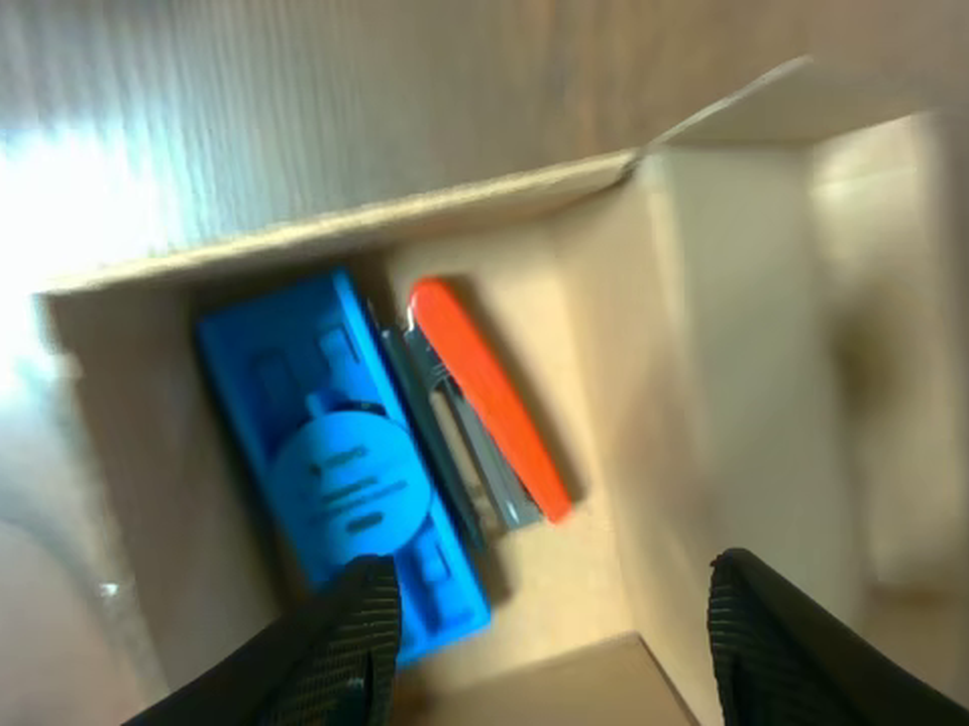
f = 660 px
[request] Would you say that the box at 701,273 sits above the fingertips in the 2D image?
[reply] Yes.
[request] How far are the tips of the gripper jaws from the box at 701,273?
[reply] The box at 701,273 is 10.7cm away.
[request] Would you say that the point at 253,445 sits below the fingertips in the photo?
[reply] No.
